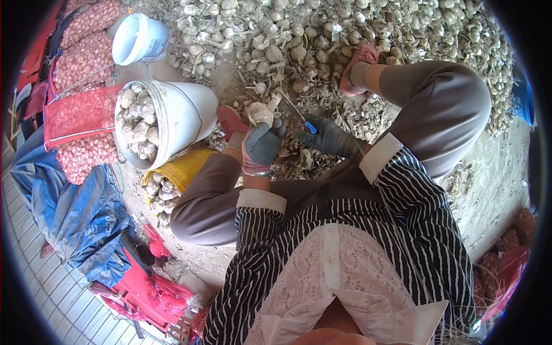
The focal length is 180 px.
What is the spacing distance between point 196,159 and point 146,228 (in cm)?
125.7

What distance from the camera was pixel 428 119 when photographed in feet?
0.711

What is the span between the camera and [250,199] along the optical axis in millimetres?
392

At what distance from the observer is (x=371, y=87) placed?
403 millimetres

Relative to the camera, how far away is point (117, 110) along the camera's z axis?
42.3cm

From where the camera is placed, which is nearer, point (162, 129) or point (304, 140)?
point (304, 140)

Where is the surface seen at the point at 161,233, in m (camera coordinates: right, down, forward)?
(-0.998, 0.566, 1.289)

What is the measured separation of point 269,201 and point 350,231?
7.74 inches

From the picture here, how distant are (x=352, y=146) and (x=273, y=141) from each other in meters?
0.180

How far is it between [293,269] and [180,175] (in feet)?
1.524

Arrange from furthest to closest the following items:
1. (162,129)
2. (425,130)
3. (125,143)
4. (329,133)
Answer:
(125,143), (162,129), (329,133), (425,130)

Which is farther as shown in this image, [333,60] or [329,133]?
[333,60]

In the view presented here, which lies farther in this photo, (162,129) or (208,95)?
(208,95)

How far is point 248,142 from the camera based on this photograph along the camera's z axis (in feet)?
1.210

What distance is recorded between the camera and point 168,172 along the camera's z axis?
0.509 meters

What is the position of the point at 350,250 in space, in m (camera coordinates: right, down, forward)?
(0.109, 0.112, 0.213)

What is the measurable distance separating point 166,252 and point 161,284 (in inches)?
13.34

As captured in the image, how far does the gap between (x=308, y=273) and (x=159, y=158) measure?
481mm

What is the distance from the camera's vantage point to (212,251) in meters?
1.158

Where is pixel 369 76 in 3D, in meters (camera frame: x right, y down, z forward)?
(0.269, -0.263, 0.384)

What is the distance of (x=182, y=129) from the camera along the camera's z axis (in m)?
0.489

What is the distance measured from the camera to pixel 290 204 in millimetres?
446

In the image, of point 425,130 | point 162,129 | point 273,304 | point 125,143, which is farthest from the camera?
point 125,143
